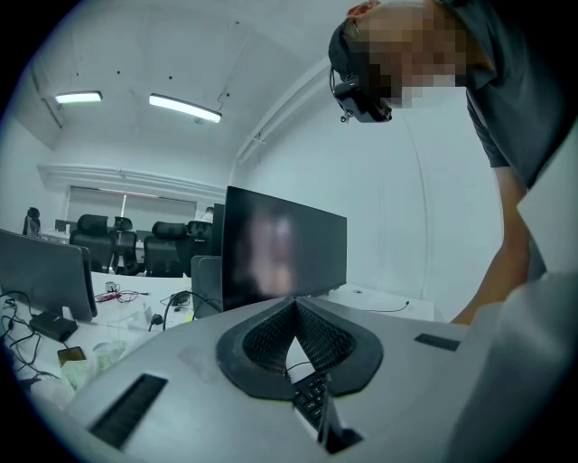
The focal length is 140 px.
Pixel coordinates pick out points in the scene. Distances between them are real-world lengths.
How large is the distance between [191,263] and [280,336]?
449 millimetres

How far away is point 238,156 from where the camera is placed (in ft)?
8.99

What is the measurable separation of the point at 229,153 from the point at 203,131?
29.20 inches

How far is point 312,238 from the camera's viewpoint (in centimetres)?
52.3

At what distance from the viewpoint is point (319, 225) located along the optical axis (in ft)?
1.82

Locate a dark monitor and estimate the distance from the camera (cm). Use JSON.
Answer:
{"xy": [284, 249], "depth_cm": 43.9}

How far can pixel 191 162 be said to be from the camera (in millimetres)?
2234

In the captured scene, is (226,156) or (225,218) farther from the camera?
(226,156)

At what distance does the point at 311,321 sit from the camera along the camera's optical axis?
8.4 cm

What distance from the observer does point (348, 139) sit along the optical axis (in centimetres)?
114.1

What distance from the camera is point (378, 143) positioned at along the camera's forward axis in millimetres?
905

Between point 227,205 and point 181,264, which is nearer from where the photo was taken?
point 227,205

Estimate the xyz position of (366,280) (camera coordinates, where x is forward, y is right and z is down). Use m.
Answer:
(0.921, 0.568, 0.376)

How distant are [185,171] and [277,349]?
3.23 m

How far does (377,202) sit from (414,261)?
50.0 cm

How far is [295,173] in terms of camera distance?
173.5 cm

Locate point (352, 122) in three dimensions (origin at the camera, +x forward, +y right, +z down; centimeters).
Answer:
(110.0, 62.7, -110.5)

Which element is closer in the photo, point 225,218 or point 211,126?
point 225,218
